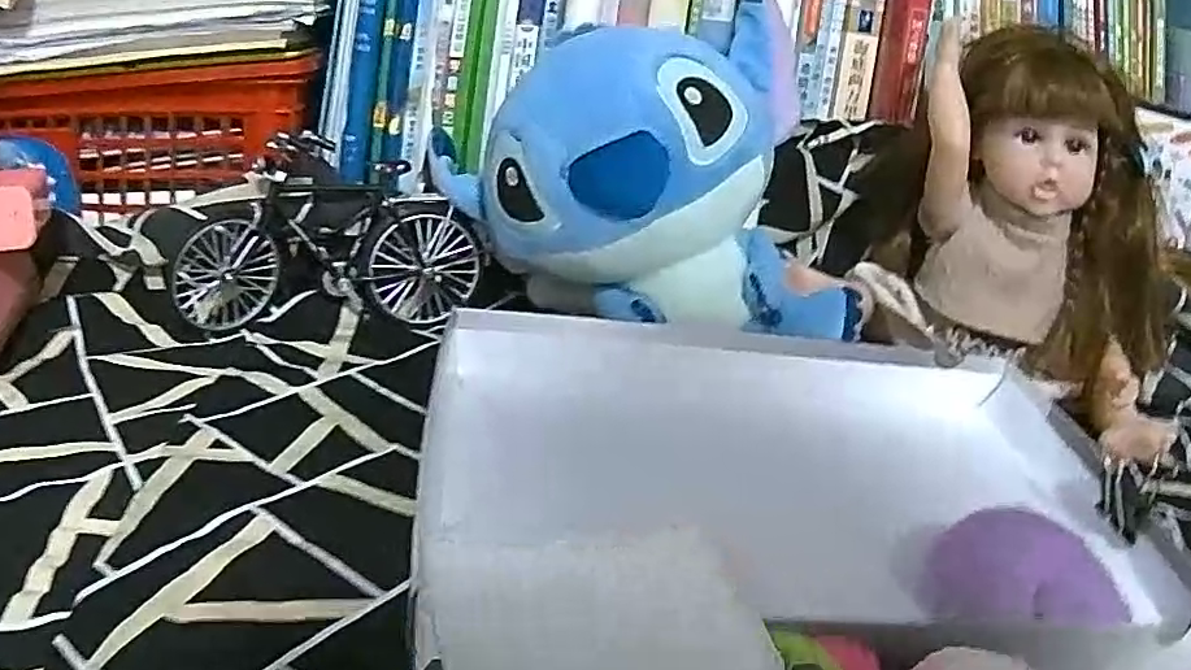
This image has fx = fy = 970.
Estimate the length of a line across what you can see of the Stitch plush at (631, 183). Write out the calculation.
Real span ≈ 15.2 cm
Opposite edges: (590, 26), (667, 321)
Span in pixels = √((667 − 590)² + (321 − 26)²) = 305 px
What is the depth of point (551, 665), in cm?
14.1
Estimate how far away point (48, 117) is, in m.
0.45
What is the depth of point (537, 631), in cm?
14.6
